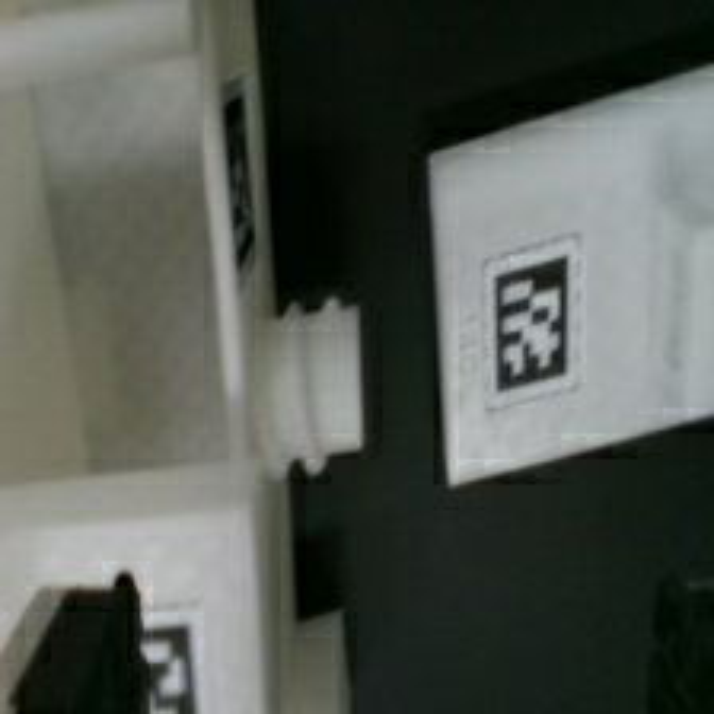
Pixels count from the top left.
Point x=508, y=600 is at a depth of 17.6 cm.
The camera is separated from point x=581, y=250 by 14.0 cm.
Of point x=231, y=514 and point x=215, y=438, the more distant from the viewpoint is point x=215, y=438.
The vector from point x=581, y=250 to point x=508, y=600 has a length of 7.5 cm.
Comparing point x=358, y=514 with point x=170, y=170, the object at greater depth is point x=358, y=514.
